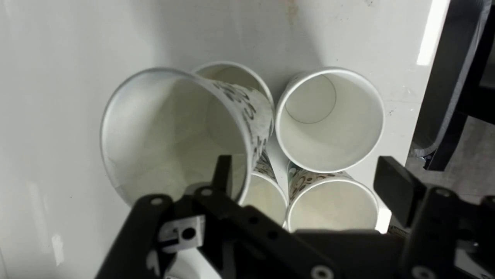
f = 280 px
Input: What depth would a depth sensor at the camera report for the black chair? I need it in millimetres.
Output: About 658 millimetres
